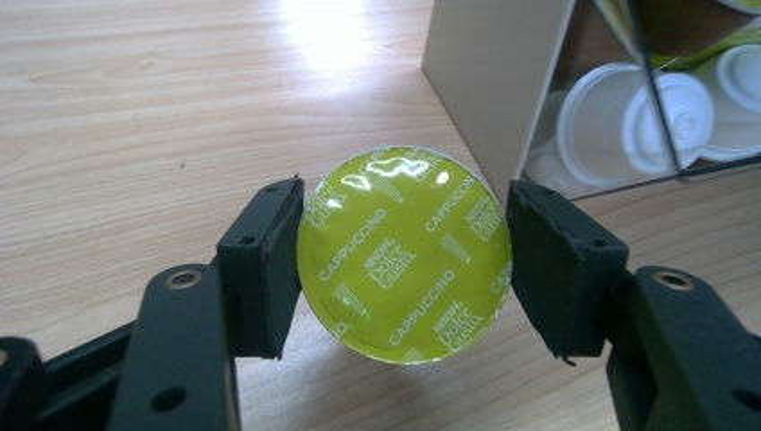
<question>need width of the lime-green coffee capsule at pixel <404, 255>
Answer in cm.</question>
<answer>4.7 centimeters.</answer>
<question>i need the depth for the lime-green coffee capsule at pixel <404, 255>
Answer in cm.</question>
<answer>8.4 centimeters.</answer>
